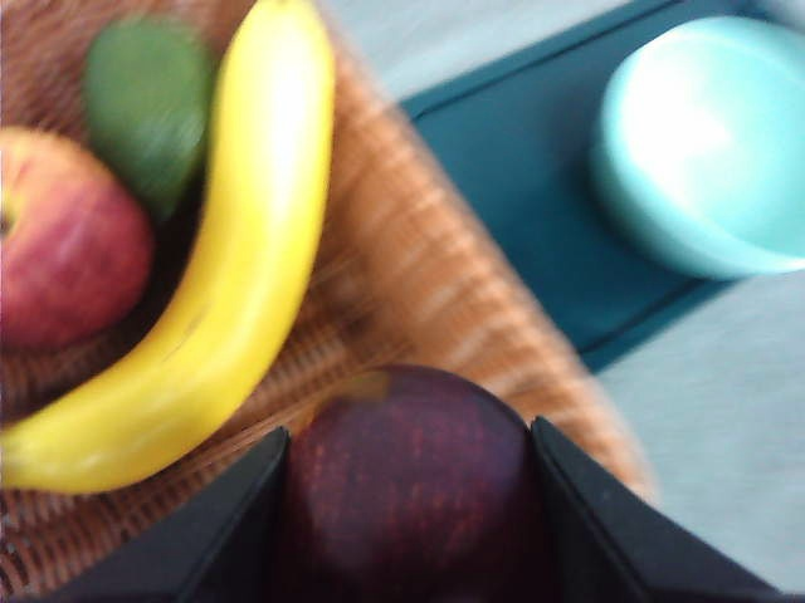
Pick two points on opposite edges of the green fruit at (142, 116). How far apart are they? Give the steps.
Real span ≈ 4.5 cm
Endpoints: (84, 110), (208, 123)
Apparent span = √((208 − 84)² + (123 − 110)²) = 125 px
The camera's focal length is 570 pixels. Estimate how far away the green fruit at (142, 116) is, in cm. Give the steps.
Distance from the camera = focal length × real span ÷ apparent span = 570 × 4.5 ÷ 125 = 20.5 cm
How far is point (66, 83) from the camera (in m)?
0.240
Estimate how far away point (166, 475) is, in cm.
22.1
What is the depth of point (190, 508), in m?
0.087
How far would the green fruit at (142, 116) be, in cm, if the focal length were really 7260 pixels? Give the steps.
Distance from the camera = focal length × real span ÷ apparent span = 7260 × 4.5 ÷ 125 = 261.4 cm
